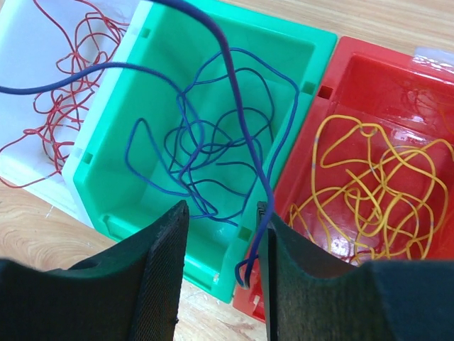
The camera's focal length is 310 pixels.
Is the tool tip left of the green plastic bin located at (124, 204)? no
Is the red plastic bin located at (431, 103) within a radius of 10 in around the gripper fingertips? yes
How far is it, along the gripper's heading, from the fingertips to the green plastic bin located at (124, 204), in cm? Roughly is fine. ~5 cm
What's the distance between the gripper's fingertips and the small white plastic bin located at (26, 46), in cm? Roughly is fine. ~22 cm
